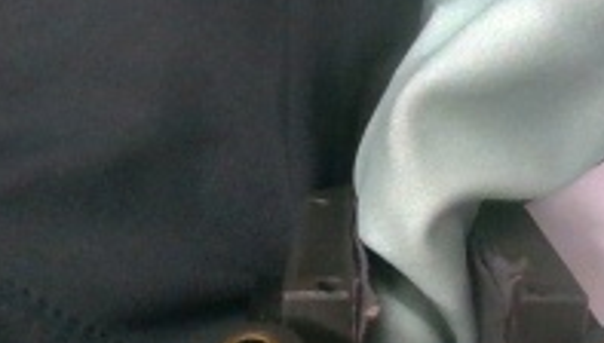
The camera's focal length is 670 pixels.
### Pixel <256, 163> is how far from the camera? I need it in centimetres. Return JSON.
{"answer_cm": 12.8}

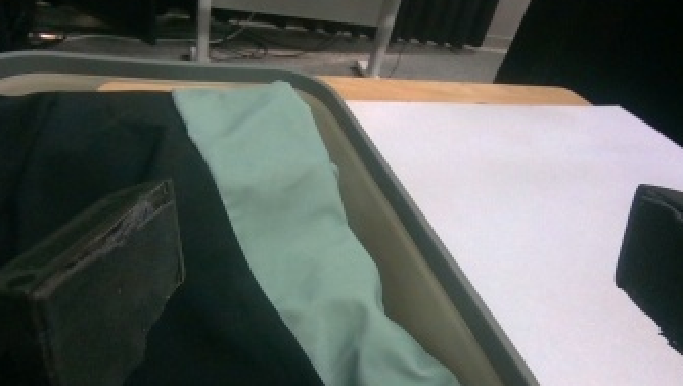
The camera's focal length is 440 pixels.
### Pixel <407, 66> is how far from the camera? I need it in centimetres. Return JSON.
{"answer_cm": 222.1}

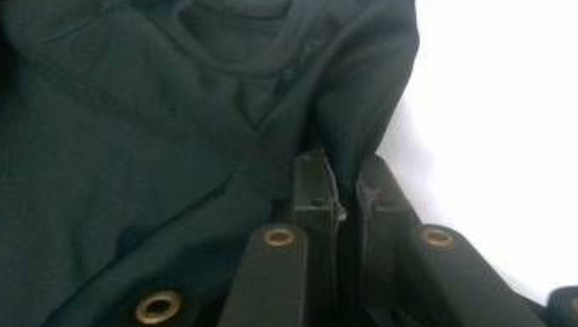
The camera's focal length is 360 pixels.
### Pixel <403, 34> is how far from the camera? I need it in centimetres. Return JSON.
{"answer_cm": 13.8}

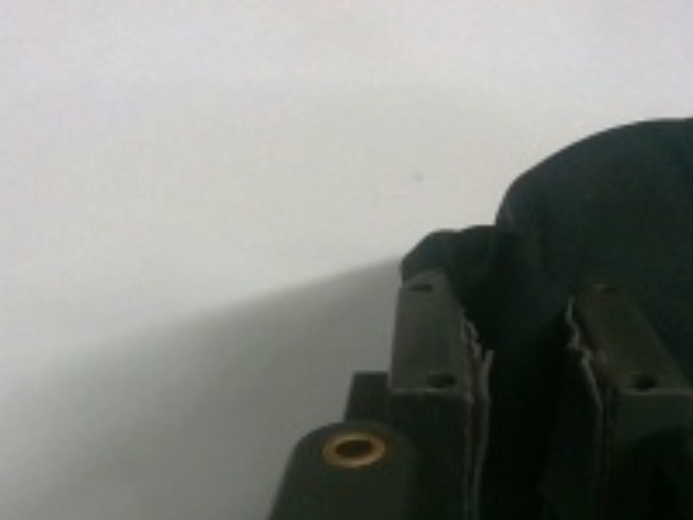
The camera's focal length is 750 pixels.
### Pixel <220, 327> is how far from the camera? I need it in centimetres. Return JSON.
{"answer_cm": 17.7}

